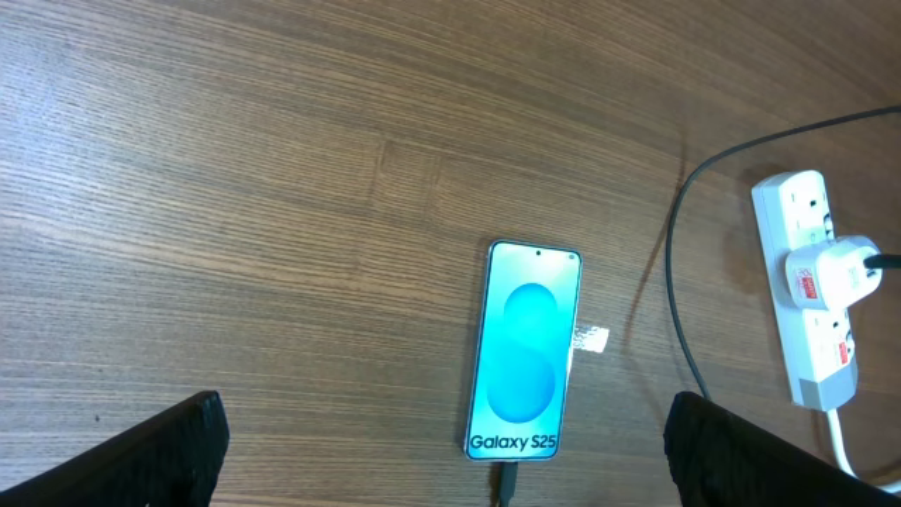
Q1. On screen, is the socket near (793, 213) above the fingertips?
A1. Yes.

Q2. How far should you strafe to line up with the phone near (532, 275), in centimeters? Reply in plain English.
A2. The lateral shift required before the jaws line up with the phone near (532, 275) is 5.5 cm to the right.

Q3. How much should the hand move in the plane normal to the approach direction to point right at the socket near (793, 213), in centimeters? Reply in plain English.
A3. Aligning the claw with the socket near (793, 213) in the tool frame takes 27.8 cm to the right and 5.9 cm down.

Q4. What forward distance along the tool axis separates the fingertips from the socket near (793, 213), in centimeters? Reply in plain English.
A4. Along the gripper's pointing direction, the socket near (793, 213) lies ahead of the fingertips by 27.5 cm.

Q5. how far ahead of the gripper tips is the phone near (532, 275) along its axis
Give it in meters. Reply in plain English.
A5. Moving straight along its axis, the tool tip reaches the level of the phone near (532, 275) after 0.201 m.

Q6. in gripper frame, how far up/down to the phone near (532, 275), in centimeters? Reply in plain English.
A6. The TCP, moving up or down in the gripper's own frame to center on the phone near (532, 275), needs to go 7.6 cm down.

